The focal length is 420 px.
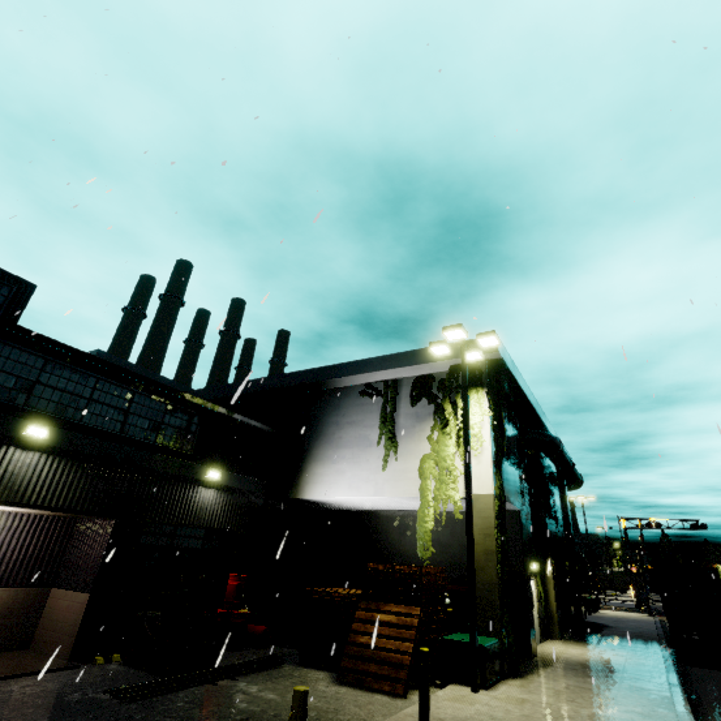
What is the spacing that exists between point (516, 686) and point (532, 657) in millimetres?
4487

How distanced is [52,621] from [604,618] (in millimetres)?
34643

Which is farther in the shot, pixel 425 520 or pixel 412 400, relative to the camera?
pixel 412 400

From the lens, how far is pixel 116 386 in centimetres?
1378

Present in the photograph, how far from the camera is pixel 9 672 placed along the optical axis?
412 inches

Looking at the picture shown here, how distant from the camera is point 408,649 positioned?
11.0 metres

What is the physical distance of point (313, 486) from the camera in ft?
60.9

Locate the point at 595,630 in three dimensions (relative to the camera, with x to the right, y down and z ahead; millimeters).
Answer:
(13548, 15560, 23928)

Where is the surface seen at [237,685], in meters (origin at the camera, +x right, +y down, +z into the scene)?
(-2.92, 7.93, 10.72)

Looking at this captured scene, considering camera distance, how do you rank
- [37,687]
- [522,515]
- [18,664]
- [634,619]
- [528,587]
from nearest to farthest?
[37,687], [18,664], [528,587], [522,515], [634,619]

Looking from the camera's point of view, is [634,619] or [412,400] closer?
[412,400]

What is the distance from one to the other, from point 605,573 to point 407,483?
75568 millimetres

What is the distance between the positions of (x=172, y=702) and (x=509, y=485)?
14.1 metres

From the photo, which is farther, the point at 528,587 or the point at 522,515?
the point at 522,515

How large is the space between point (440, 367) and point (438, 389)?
93 centimetres

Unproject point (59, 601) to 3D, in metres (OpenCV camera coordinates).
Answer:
(-8.57, 6.96, 12.83)

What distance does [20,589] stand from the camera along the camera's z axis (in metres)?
12.6

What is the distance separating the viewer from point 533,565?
18827 mm

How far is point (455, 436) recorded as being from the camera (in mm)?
15943

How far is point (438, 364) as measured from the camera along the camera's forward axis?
55.3 ft

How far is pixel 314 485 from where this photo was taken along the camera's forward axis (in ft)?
60.8

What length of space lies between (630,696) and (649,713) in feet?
4.87

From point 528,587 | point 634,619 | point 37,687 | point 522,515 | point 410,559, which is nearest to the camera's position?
point 37,687
